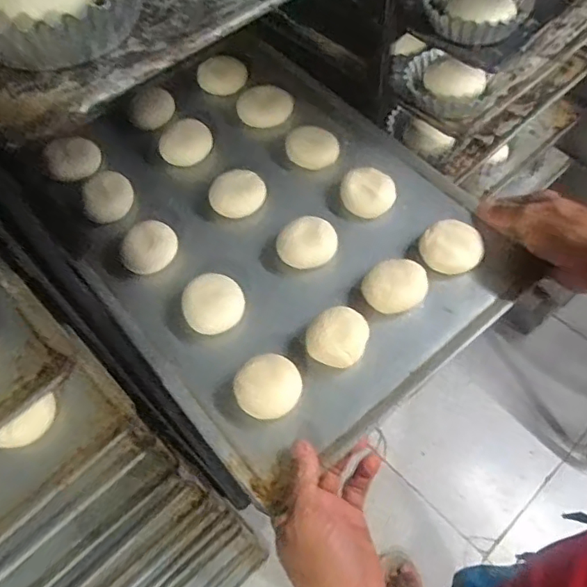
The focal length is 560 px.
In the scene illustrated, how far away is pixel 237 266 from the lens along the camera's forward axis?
1.681ft

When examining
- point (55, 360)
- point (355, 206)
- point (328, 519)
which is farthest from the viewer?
point (355, 206)

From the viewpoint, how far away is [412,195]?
1.781ft

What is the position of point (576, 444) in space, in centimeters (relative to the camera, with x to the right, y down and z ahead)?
(65.6, 35.1, 129.3)

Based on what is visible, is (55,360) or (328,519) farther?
(328,519)

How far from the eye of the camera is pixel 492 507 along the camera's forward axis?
4.099 ft

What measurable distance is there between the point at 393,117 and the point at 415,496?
89.8 cm

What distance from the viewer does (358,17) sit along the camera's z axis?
1.694ft

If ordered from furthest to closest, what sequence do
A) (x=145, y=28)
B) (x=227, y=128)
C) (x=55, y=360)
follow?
(x=227, y=128)
(x=55, y=360)
(x=145, y=28)

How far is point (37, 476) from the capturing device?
1.289 ft

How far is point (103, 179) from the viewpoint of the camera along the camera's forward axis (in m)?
0.55

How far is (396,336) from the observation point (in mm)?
474

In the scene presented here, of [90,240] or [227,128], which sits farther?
[227,128]

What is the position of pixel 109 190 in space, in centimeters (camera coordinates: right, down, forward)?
(-17.9, -10.0, 54.2)

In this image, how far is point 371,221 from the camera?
528mm

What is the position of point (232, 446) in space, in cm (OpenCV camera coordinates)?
(-4.6, 11.7, 42.4)

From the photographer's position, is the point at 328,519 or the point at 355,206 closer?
the point at 328,519

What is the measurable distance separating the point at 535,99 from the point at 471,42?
27.3 cm

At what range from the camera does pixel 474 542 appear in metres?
1.21

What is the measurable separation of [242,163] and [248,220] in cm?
7.4

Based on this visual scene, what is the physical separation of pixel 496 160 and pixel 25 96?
646 millimetres

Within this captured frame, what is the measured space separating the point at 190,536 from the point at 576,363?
1.08m
